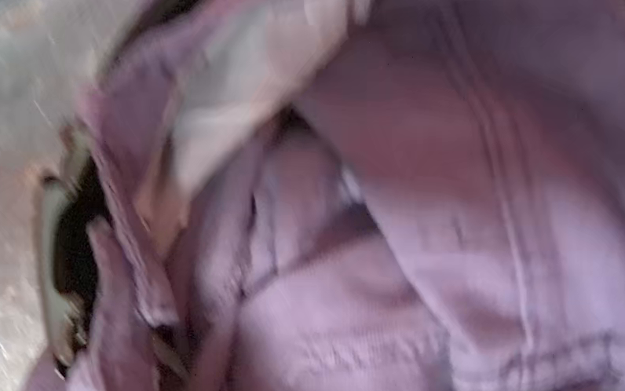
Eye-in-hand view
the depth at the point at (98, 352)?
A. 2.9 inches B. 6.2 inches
B. 6.2 inches
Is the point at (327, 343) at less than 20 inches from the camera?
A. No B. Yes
B. Yes
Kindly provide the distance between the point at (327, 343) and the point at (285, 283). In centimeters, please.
2.5 centimeters.
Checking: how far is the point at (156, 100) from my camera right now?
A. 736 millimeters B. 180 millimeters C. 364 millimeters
B. 180 millimeters
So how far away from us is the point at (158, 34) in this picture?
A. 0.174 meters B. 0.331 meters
A. 0.174 meters
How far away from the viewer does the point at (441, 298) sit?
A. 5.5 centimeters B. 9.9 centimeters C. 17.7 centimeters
C. 17.7 centimeters
